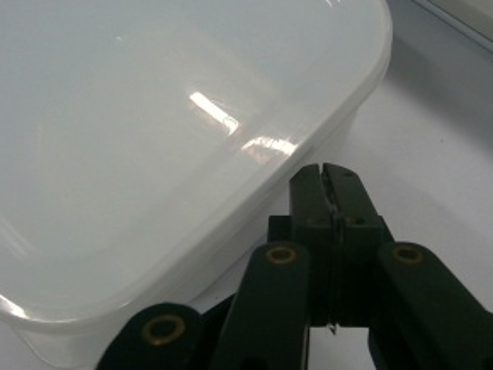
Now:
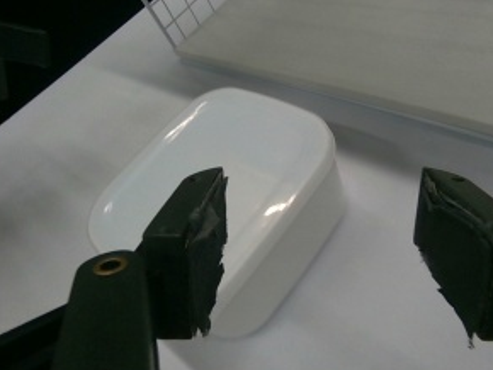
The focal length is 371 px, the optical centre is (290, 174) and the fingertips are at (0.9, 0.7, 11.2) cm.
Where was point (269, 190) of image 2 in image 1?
[259, 108]
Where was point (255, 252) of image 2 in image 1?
[220, 227]
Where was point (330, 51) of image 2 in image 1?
out of view
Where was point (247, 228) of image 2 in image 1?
[210, 168]
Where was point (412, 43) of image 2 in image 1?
out of view
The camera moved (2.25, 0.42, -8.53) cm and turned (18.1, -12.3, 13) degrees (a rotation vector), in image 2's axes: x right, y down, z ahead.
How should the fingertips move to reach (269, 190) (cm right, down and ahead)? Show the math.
Match in image 1: (259, 108)
Lens distortion: small
Without the rotation = (259, 108) rotated by (-18.1, 12.3, -13) degrees = (338, 225)
Disparity in x = 338 − 269 = 69 px
Pixels from centre = 338 − 290 = 48 px
Depth = (focal length × move right − pixels from centre × move ahead) / disparity = (371 × 2.25 − 48 × (-8.53)) / 69 = (834.75 − (-409.44)) / 69 = 1244.19 / 69 = 18.0 cm
Right of the camera = (x − centre x) × depth / focal length = (269 − 290) × 18.0 / 371 = -1.0 cm
Down from the camera = (y − centre y) × depth / focal length = (190 − 174) × 18.0 / 371 = 0.8 cm
From the fingertips = (right, down, depth) − fingertips = (-1.0, 0.8, 18.0) − (0.9, 0.7, 11.2) = (-1.9, 0.1, 6.8) cm
Between the fingers? no
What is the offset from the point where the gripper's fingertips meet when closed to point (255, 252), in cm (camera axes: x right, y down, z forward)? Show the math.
Match in image 1: (220, 227)
Lens distortion: small
Without the rotation = (220, 227) rotated by (-18.1, 12.3, -13) degrees = (327, 361)
Disparity in y = 361 − 252 = 109 px
Pixels from centre = 361 − 174 = 187 px
Depth = (focal length × move down − pixels from centre × move ahead) / disparity = (371 × 0.42 − 187 × (-8.53)) / 109 = (155.82 − (-1595.11)) / 109 = 1750.93 / 109 = 16.1 cm
Right of the camera = (x − centre x) × depth / focal length = (255 − 290) × 16.1 / 371 = -1.5 cm
Down from the camera = (y − centre y) × depth / focal length = (252 − 174) × 16.1 / 371 = 3.4 cm
From the fingertips = (right, down, depth) − fingertips = (-1.5, 3.4, 16.1) − (0.9, 0.7, 11.2) = (-2.4, 2.7, 4.9) cm
Between the fingers? no
